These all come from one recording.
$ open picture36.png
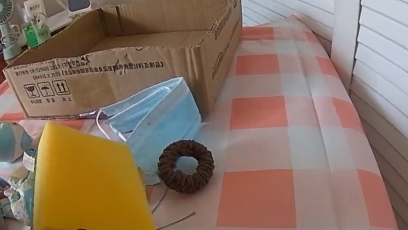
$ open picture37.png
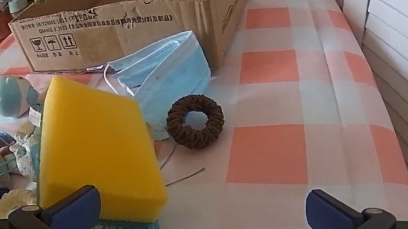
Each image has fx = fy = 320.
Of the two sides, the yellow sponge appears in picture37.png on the left.
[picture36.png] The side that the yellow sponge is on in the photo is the left.
